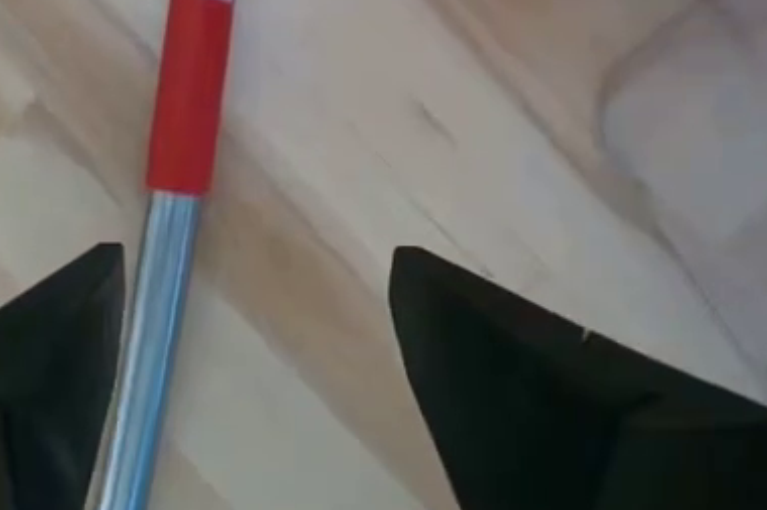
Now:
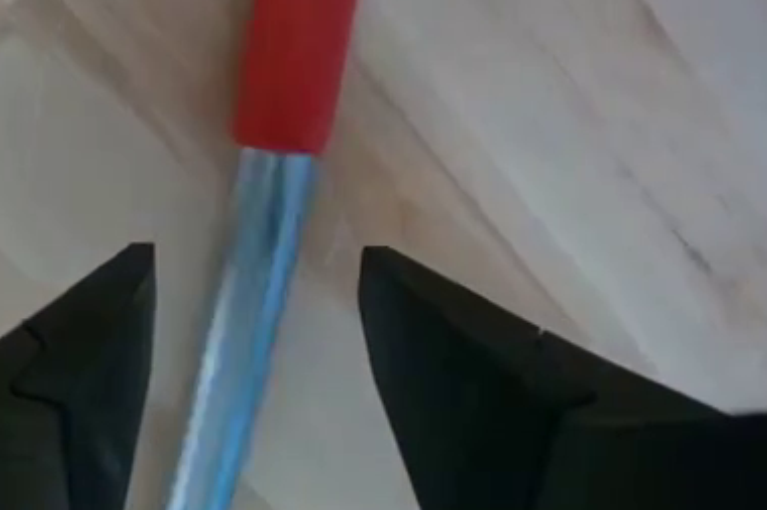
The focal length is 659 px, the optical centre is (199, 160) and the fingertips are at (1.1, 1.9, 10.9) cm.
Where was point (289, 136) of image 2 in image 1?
[179, 180]
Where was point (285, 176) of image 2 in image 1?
[182, 209]
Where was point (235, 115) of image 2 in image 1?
[147, 171]
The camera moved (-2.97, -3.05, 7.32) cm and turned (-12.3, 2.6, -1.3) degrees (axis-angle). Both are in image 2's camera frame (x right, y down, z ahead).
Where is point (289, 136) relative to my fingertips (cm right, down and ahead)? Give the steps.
In image 1: (179, 180)
Lens distortion: small
Without the rotation = (179, 180) rotated by (12.3, -2.6, 1.3) degrees = (149, 36)
Shift in x = 149 - 289 = -140 px
Pixels from centre = 149 - 199 = -50 px
Depth = (focal length · move right - pixels from centre · move ahead) / shift = (659 · (-2.97) - (-50) · 7.32) / (-140) = (-1957.23 - (-366)) / (-140) = -1591.23 / (-140) = 11.4 cm
Right of the camera = (x - centre x) · depth / focal length = (289 - 199) · 11.4 / 659 = 1.6 cm
Down from the camera = (y - centre y) · depth / focal length = (136 - 160) · 11.4 / 659 = -0.4 cm
Offset = (right, down, depth) - fingertips = (1.6, -0.4, 11.4) - (1.1, 1.9, 10.9) = (0.5, -2.3, 0.5) cm
Between the fingers? no
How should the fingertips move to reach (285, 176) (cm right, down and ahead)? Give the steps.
In image 1: (182, 209)
Lens distortion: small
Without the rotation = (182, 209) rotated by (12.3, -2.6, 1.3) degrees = (152, 66)
Shift in x = 152 - 285 = -133 px
Pixels from centre = 152 - 199 = -47 px
Depth = (focal length · move right - pixels from centre · move ahead) / shift = (659 · (-2.97) - (-47) · 7.32) / (-133) = (-1957.23 - (-344.04)) / (-133) = -1613.19 / (-133) = 12.1 cm
Right of the camera = (x - centre x) · depth / focal length = (285 - 199) · 12.1 / 659 = 1.6 cm
Down from the camera = (y - centre y) · depth / focal length = (176 - 160) · 12.1 / 659 = 0.3 cm
Offset = (right, down, depth) - fingertips = (1.6, 0.3, 12.1) - (1.1, 1.9, 10.9) = (0.5, -1.6, 1.2) cm
Between the fingers? no
